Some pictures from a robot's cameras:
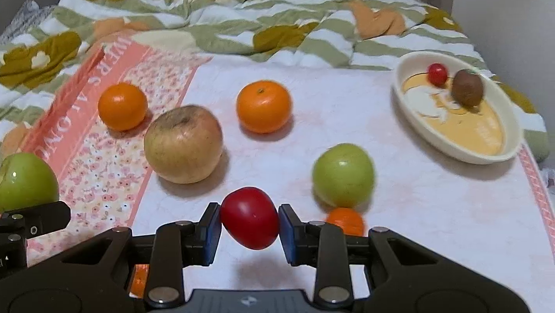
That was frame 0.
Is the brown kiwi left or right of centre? right
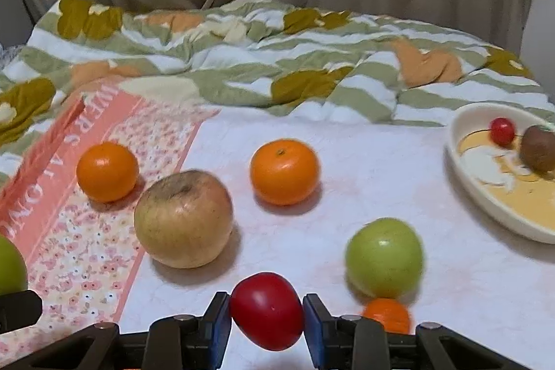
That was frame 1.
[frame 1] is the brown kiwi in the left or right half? right
